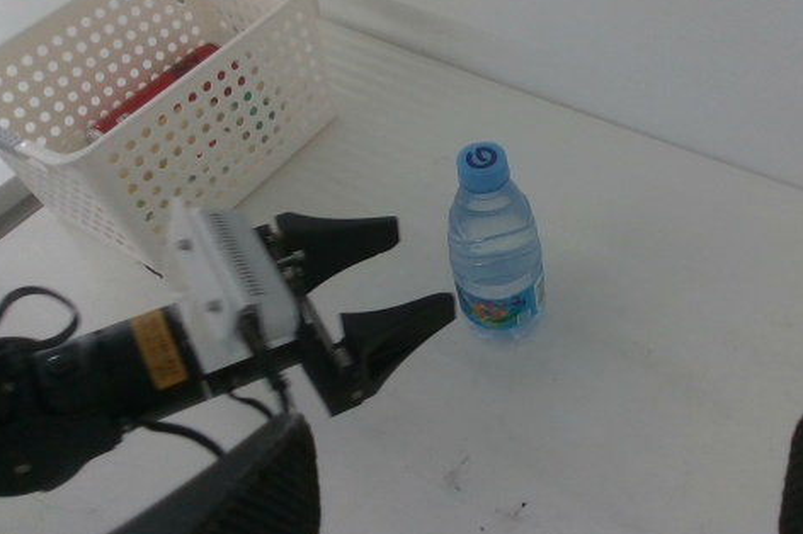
width (the bottle at x=495, y=252): 5.8 centimeters.
